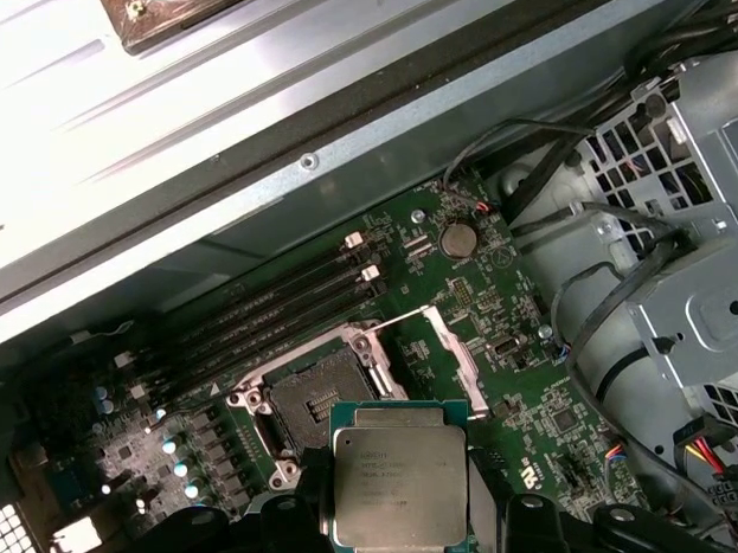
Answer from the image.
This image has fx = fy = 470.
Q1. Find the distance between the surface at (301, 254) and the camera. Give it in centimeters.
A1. The depth is 27.8 centimeters.

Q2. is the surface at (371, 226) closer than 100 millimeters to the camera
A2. no

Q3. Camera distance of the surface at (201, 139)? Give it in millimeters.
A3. 293 millimeters.

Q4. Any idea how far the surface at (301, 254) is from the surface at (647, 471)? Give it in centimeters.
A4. Estimated: 25.0 centimeters.

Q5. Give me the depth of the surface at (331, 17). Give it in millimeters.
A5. About 292 millimeters from the camera.

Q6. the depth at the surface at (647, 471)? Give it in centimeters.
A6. Approximately 28.3 centimeters.

